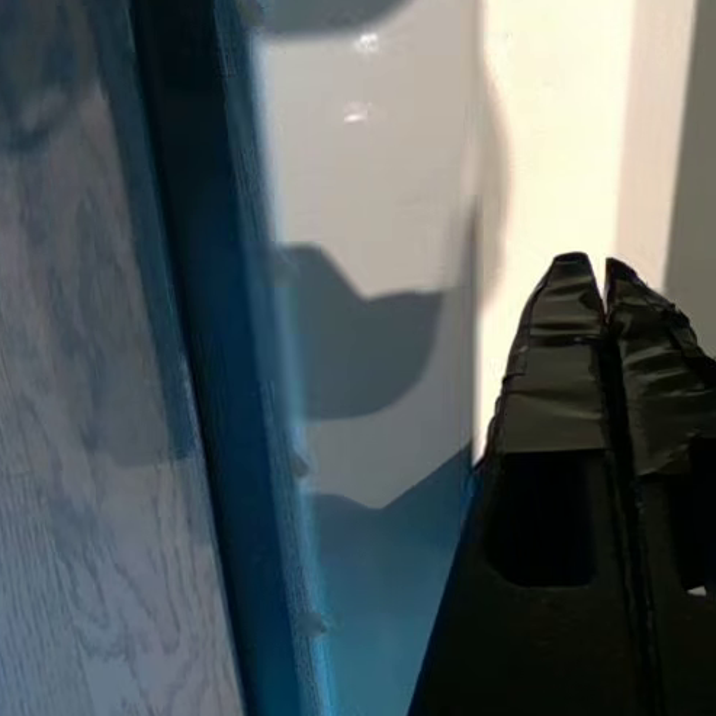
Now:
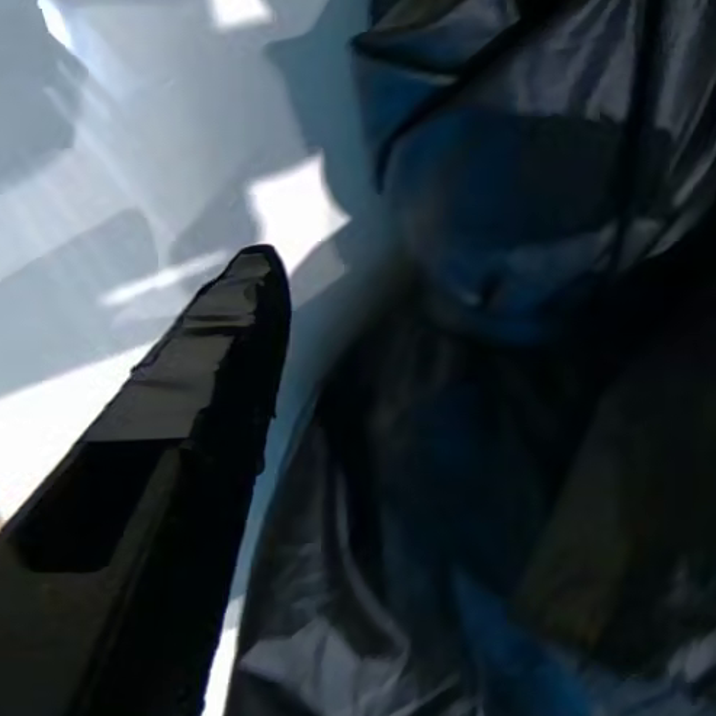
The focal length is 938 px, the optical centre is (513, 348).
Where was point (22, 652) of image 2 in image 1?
on the gripper
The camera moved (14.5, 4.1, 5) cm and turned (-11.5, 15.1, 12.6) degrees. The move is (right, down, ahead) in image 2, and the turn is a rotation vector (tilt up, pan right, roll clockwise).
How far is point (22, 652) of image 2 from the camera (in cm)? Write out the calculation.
Same point in image 1: it moves with the camera, so can't triangulate
Estimated depth ≈ 6.8 cm
